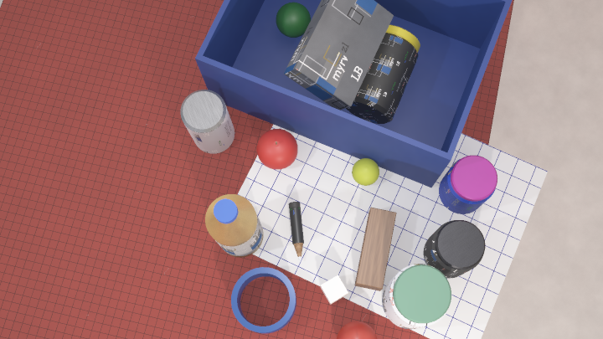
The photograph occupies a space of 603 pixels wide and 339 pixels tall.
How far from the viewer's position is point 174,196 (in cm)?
114.1

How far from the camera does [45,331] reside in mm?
1094

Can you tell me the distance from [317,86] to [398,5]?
238 millimetres

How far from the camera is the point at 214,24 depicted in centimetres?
102.3

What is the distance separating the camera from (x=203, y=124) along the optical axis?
104.0 cm

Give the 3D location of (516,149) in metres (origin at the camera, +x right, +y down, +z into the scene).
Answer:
(0.548, -0.051, 1.830)

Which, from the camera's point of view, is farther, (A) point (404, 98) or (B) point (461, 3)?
(A) point (404, 98)

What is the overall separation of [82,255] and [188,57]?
35.8cm

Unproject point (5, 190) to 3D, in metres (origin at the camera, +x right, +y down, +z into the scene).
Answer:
(-0.462, 0.033, 1.148)

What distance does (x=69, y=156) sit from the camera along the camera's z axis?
3.804ft

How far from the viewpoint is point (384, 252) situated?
1.067 metres

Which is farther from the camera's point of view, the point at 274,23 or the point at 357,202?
the point at 274,23

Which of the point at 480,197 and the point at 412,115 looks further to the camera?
the point at 412,115

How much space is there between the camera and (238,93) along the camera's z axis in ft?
3.553

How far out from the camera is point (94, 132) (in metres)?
1.169

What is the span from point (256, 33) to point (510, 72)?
0.924 m

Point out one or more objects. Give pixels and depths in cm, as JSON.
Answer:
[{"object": "cube", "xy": [334, 290], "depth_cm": 106.8}, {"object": "box", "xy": [339, 44], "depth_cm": 104.7}, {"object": "jar", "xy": [455, 248], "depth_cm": 99.8}, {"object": "ball", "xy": [365, 172], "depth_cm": 109.8}]

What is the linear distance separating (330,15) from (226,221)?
0.343 metres
